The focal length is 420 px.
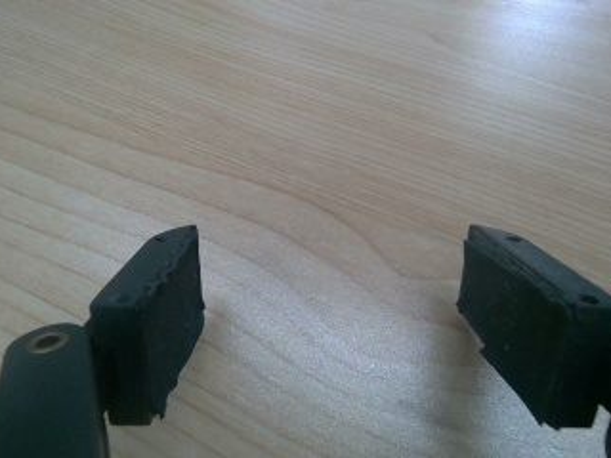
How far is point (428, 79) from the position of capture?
0.160 meters

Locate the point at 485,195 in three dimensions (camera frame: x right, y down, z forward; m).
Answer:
(0.056, -0.010, 0.131)

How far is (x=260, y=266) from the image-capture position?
119 millimetres

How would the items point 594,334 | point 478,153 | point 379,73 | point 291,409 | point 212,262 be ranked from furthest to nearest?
point 379,73 → point 478,153 → point 212,262 → point 291,409 → point 594,334

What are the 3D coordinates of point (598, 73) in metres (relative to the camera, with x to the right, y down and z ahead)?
(0.112, -0.060, 0.161)

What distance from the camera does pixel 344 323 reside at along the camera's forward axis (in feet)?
0.360

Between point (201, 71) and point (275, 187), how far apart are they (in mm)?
67

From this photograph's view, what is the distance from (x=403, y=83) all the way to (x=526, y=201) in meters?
0.063

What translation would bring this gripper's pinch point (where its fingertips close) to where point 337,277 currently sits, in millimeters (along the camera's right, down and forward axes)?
(3, 7, 4)

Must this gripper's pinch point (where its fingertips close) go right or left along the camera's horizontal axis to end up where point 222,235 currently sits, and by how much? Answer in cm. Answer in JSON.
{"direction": "left", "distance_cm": 3.1}

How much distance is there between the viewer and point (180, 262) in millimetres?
79

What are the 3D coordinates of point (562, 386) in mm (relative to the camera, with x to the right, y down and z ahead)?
(40, 25, 66)

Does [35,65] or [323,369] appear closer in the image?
[323,369]

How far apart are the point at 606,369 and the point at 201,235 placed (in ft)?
0.328

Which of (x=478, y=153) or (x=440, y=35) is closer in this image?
(x=478, y=153)

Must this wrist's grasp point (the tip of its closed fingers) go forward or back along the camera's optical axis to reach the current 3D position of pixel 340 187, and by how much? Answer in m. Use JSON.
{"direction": "forward", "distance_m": 0.020}

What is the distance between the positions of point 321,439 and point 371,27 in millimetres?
160

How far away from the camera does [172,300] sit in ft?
0.247

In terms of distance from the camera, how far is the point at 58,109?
154 millimetres

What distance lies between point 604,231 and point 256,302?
0.104 meters

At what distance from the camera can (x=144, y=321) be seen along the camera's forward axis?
0.064m

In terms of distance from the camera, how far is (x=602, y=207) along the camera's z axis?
0.129m

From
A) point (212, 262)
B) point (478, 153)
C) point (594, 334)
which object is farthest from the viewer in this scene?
point (478, 153)

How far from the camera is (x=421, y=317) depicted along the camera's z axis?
111mm

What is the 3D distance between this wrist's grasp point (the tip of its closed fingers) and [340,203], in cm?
2.3

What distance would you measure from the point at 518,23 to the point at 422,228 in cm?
11.7

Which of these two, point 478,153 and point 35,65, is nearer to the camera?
point 478,153
